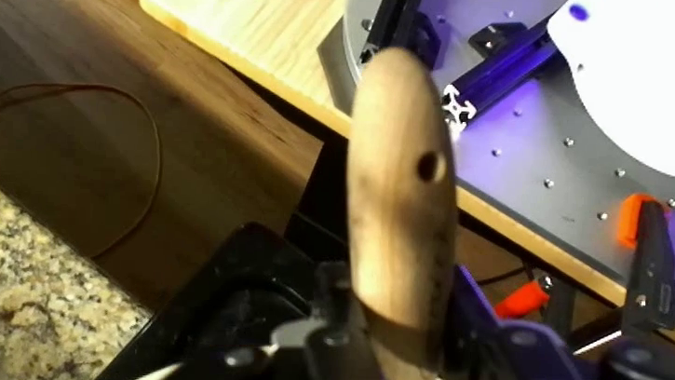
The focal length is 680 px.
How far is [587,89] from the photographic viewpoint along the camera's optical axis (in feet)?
1.549

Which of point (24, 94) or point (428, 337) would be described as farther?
point (24, 94)

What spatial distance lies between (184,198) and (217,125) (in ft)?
0.645

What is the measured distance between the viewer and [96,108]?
4.698 ft

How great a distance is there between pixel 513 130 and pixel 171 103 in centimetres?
112.3

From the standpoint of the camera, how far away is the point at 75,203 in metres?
1.321

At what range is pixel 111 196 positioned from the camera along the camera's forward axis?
1347 mm

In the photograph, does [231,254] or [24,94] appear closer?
[231,254]

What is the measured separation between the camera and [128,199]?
53.28 inches

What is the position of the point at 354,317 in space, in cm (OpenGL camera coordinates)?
(0.4, -2.8, -14.8)

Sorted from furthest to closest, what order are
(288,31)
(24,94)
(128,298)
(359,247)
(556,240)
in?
(24,94) > (288,31) > (556,240) > (128,298) > (359,247)

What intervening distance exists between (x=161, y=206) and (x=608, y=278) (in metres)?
1.055

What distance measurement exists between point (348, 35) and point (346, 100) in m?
0.050

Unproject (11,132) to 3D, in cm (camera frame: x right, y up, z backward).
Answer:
(-66.7, 11.8, -135.8)

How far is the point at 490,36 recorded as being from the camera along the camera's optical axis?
505 millimetres

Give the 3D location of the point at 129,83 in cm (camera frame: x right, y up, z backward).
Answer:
(-45.5, 23.3, -148.2)

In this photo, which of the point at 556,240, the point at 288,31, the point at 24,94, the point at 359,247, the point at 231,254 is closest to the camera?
the point at 359,247

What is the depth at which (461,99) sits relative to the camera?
45.4cm

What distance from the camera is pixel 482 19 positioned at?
0.524 metres

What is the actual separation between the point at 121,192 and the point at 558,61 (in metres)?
1.031

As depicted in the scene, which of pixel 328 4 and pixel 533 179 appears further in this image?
pixel 328 4

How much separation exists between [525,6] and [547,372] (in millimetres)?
466

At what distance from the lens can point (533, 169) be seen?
0.471m
